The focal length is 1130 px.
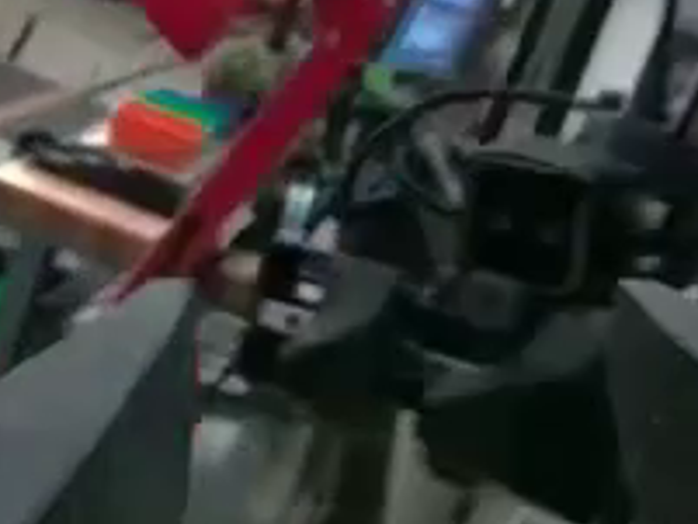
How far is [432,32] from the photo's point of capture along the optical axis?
2.947 meters

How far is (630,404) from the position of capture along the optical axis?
10.2 cm

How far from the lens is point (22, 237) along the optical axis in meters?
1.682

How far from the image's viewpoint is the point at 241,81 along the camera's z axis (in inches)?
94.60

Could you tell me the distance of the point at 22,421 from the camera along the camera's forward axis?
0.075 m
